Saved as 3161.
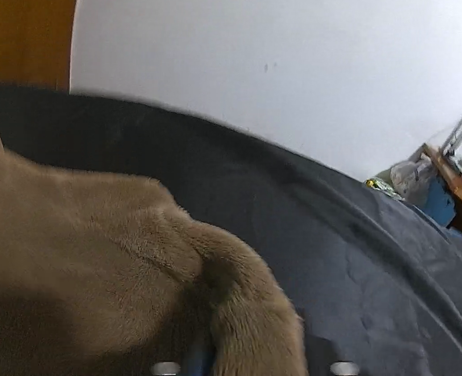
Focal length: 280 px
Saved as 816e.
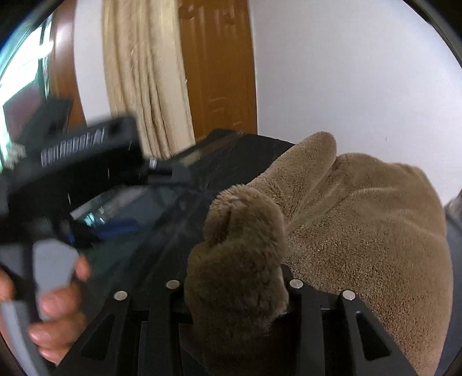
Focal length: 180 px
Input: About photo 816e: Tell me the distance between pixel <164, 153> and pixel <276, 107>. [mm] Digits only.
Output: 1200
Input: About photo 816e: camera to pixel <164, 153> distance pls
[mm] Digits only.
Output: 906
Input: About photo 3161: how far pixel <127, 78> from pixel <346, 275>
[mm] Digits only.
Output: 1698
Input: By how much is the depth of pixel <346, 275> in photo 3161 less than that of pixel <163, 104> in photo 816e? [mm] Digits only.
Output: 540
